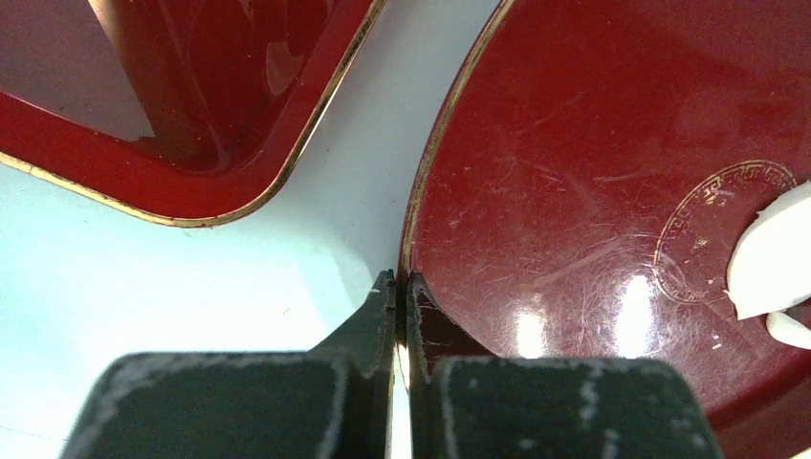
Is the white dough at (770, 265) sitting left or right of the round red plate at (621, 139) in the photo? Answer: right
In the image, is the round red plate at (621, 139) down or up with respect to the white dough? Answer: up
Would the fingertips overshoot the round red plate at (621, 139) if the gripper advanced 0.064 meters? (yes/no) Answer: yes
